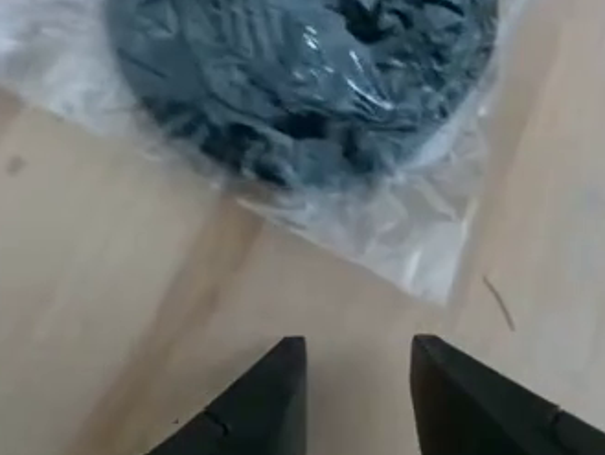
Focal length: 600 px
The distance from the fingertips to the wrapped puff located at 306,15 is 0.071 m.
